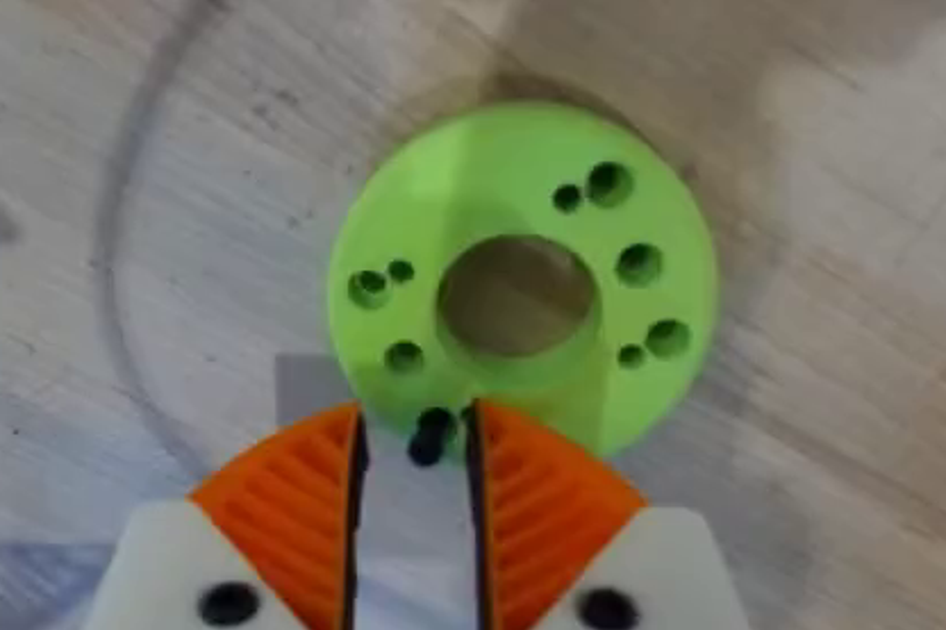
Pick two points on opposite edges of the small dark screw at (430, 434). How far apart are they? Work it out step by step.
Actual span ≈ 1.5 cm
Endpoints: (416, 464), (444, 409)
Apparent span = √((444 − 416)² + (464 − 409)²) = 62 px
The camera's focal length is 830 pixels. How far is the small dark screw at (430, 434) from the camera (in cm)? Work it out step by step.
Distance from the camera = focal length × actual span / apparent span = 830 × 1.5 / 62 = 20.1 cm
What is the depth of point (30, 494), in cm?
25.4
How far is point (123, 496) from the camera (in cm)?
25.0
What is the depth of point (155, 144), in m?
0.203
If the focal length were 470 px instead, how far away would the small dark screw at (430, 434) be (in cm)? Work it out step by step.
Distance from the camera = focal length × actual span / apparent span = 470 × 1.5 / 62 = 11.4 cm
